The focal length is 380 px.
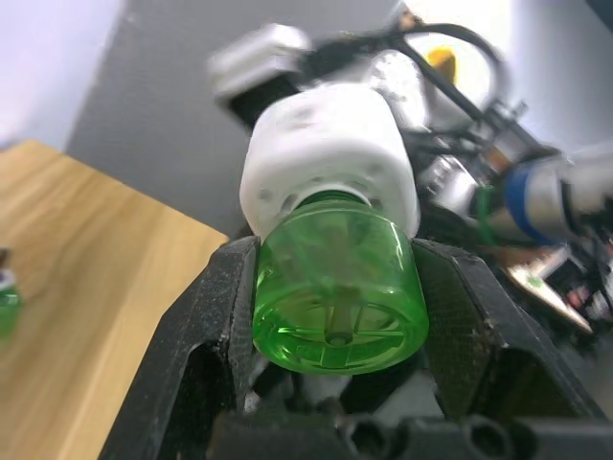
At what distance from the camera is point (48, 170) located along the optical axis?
35.2 cm

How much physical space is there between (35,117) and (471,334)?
0.48 meters

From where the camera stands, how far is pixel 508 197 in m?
0.30

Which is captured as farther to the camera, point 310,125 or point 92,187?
point 92,187

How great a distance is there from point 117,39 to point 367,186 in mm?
537

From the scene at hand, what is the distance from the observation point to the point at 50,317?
9.68 inches

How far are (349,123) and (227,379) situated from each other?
7.9 centimetres

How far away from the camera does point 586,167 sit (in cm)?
27.0

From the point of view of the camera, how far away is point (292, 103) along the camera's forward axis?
12.7 cm

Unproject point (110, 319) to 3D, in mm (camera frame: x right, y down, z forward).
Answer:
(-144, 65, 275)

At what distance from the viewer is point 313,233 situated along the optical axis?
9.2 cm

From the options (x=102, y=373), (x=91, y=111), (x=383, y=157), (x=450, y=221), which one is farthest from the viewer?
(x=91, y=111)

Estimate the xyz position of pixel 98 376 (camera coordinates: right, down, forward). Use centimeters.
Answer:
(-13.3, 9.3, 23.8)

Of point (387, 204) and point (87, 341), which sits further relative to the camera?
point (87, 341)

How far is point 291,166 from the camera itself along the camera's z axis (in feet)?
0.36

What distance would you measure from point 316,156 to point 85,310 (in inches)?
9.40

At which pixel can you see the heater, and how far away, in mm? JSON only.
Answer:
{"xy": [330, 158], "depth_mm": 109}

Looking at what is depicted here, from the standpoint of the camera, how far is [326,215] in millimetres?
96
